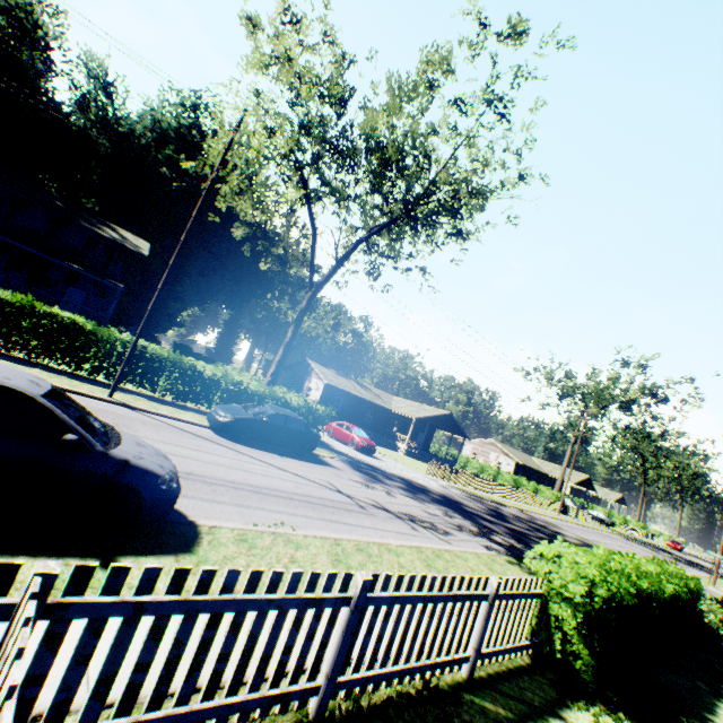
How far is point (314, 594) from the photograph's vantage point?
3.21 meters

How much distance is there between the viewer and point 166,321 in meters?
49.3

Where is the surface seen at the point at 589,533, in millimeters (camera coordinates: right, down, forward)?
(20012, 15146, 31781)

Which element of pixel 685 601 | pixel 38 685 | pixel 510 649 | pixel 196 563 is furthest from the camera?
pixel 685 601

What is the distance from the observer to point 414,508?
14.1 meters

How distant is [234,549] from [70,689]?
3465 millimetres

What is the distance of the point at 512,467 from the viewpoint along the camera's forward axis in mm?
59781

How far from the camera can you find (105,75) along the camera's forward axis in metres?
48.8

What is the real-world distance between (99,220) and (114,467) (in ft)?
123

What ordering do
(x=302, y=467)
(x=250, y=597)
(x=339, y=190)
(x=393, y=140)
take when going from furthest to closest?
(x=339, y=190)
(x=393, y=140)
(x=302, y=467)
(x=250, y=597)

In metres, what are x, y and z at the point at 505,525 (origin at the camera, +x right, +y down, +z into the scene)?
(7.38, 8.42, 18.52)

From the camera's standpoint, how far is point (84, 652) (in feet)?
7.38

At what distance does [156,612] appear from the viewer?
7.98ft

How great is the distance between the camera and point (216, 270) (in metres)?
56.0

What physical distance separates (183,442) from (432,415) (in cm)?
3469

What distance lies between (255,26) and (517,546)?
24.4 metres

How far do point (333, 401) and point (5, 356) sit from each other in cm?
3001

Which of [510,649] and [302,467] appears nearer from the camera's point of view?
[510,649]

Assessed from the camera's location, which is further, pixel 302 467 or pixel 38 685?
pixel 302 467

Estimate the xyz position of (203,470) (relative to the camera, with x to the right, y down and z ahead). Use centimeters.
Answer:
(-396, 274, 909)

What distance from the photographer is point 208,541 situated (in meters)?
5.52

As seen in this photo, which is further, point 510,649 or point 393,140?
point 393,140

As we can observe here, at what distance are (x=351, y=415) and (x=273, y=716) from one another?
3973 cm
